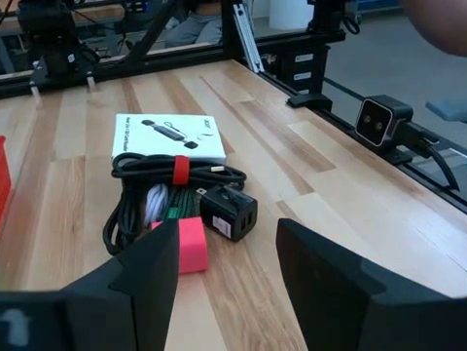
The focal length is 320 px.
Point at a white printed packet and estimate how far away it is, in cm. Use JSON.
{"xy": [168, 138], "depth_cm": 34.3}
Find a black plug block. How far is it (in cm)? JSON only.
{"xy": [228, 212], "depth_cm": 25.0}
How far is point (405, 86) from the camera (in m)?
2.175
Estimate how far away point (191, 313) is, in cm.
21.5
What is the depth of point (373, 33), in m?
3.335
